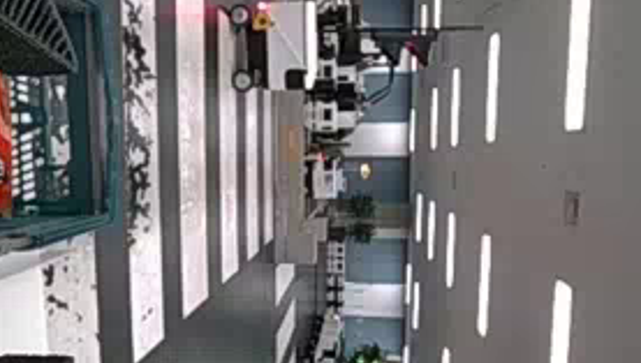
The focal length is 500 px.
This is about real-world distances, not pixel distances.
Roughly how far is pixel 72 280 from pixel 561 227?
3653 mm

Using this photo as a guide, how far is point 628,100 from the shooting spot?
3.260 metres

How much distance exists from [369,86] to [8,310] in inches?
528.27

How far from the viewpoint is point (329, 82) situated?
29.771 ft

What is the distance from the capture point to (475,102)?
722.6 cm

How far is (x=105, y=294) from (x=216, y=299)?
183.2cm

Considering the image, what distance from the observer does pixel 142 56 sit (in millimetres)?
2567

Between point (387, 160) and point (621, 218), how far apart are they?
1087.8cm

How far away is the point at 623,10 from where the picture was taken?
11.039 ft

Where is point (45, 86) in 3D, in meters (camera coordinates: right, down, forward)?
(-0.248, -0.086, 0.432)

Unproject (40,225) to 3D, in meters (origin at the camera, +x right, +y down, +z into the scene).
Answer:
(-0.216, 0.034, 0.364)

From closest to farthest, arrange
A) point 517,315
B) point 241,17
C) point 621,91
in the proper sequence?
point 621,91 → point 241,17 → point 517,315

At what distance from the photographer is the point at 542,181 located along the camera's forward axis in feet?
15.011

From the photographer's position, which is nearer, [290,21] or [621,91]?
[621,91]

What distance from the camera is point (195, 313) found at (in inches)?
133.81

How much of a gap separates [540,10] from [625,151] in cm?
208.3

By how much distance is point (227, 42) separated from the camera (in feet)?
13.922

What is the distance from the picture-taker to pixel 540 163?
15.360ft

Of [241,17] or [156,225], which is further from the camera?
[241,17]

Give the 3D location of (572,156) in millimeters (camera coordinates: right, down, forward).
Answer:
(1867, -181, 3999)

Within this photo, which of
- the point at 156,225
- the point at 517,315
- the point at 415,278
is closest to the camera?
the point at 156,225

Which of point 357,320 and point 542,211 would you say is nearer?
point 542,211

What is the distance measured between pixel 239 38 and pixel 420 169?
882.6cm
